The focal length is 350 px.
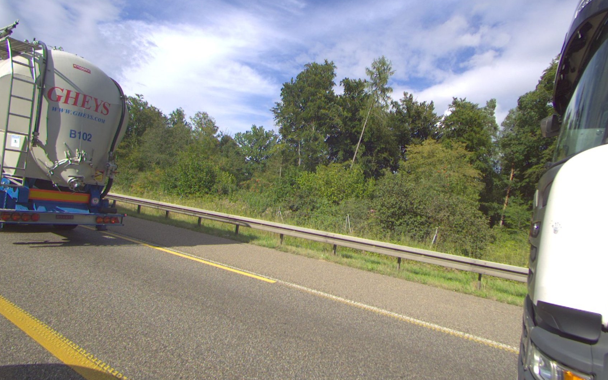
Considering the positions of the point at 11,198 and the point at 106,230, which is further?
the point at 106,230

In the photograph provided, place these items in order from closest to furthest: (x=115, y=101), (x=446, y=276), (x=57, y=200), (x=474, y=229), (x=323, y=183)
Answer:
(x=57, y=200)
(x=115, y=101)
(x=446, y=276)
(x=474, y=229)
(x=323, y=183)

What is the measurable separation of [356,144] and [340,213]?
4074 centimetres

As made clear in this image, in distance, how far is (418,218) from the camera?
1627 centimetres

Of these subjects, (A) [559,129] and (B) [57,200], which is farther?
(B) [57,200]

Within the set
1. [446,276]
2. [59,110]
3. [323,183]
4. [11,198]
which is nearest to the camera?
[11,198]

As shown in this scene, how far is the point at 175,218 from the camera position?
16.9 metres

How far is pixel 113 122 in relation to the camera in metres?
7.70

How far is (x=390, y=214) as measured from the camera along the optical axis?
16220mm

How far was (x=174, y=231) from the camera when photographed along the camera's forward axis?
11.8 meters

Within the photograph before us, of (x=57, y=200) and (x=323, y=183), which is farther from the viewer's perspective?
(x=323, y=183)

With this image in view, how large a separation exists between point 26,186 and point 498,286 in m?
10.7

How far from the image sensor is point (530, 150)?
172 ft

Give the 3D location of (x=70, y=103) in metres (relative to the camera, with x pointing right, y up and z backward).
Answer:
(-4.36, 1.55, -6.87)

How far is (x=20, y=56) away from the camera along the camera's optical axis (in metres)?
6.65

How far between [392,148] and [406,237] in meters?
48.4

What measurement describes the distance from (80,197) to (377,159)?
188 feet

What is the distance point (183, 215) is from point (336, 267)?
1016 cm

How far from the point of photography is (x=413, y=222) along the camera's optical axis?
1611cm

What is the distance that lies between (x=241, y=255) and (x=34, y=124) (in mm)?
4793

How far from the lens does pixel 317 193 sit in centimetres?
2247

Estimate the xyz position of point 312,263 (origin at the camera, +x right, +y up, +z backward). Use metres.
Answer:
(0.24, -1.83, -9.03)

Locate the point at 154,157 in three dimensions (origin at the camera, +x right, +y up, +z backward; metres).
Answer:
(-29.53, 6.18, -71.43)
